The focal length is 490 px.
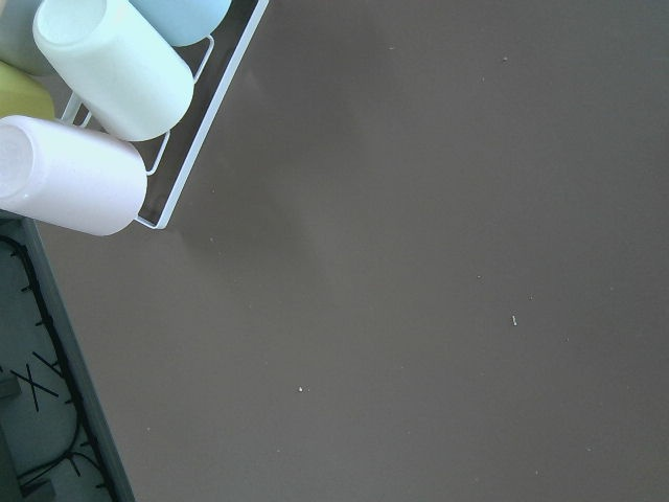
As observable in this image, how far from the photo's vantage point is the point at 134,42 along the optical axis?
29.6 cm

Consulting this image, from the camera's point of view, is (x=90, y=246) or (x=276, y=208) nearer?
(x=276, y=208)

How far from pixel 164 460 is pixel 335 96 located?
360 millimetres

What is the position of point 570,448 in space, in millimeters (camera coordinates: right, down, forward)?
(185, 153, 381)

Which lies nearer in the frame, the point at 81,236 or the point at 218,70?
the point at 218,70

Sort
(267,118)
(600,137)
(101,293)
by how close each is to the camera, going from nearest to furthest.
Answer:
(600,137) → (267,118) → (101,293)

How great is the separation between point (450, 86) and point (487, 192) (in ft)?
0.300

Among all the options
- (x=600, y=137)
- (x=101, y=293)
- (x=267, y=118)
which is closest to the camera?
(x=600, y=137)

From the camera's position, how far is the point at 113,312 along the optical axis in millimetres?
453

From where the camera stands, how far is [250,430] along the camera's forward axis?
0.430m

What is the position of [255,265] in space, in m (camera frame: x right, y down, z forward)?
(-0.070, 0.010, 0.426)

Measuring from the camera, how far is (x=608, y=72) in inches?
14.60

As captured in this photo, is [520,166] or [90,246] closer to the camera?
[520,166]

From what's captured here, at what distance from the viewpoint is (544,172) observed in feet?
1.250

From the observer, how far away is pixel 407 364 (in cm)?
40.3

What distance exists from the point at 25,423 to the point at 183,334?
48.87 inches

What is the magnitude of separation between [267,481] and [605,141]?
396mm

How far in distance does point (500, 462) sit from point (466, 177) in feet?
0.760

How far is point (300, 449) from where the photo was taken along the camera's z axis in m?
0.422

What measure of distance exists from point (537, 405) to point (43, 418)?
141.2 cm

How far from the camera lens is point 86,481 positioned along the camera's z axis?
4.367ft

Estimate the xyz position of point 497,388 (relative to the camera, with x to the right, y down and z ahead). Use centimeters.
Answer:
(13.0, 10.8, 39.1)

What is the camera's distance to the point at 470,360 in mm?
394
